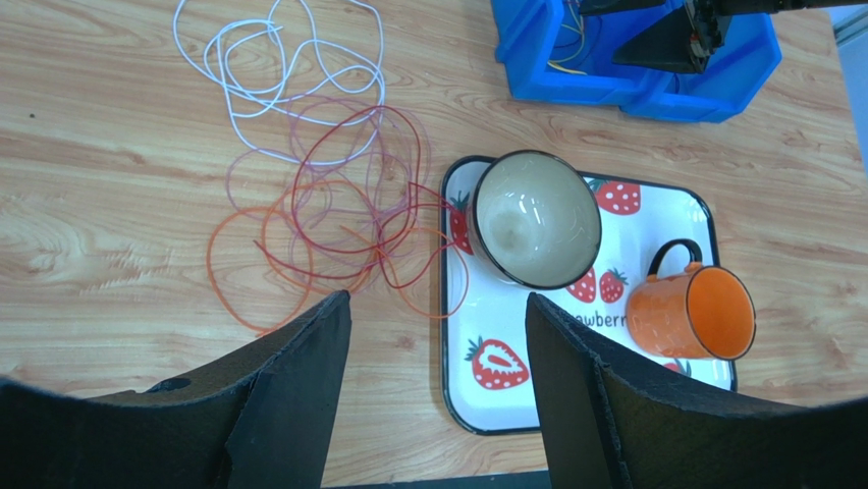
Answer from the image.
If a vertical line swept across the image from right to left, which would it hit last: the mug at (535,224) or the orange cup?
the mug
Which way would a fan aimed from the mug at the orange cup push the air, right or left as seen by the camera?
right
